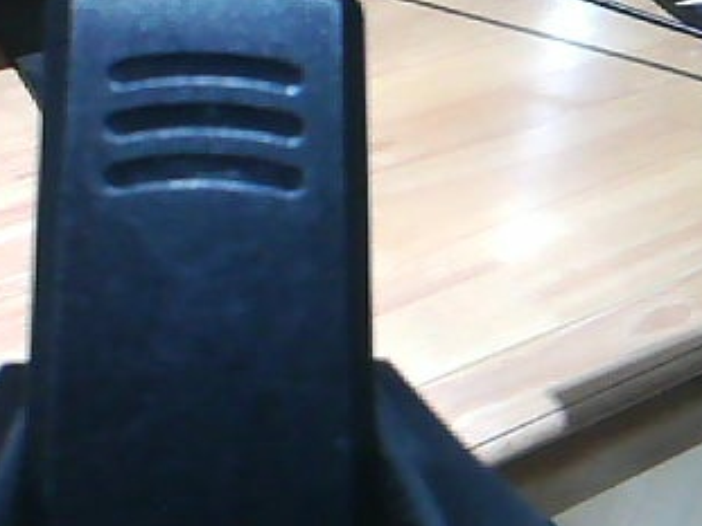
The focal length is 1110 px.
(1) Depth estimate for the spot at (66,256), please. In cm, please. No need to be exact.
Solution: About 10 centimetres.
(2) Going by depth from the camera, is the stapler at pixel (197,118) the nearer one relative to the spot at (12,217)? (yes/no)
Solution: Yes.
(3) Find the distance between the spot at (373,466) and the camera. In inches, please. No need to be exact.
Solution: About 4 inches.
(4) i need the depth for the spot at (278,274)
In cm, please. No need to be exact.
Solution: About 10 centimetres.
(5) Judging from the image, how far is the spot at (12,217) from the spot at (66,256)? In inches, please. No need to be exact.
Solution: About 20 inches.
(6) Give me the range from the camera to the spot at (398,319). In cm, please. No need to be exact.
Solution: About 56 centimetres.
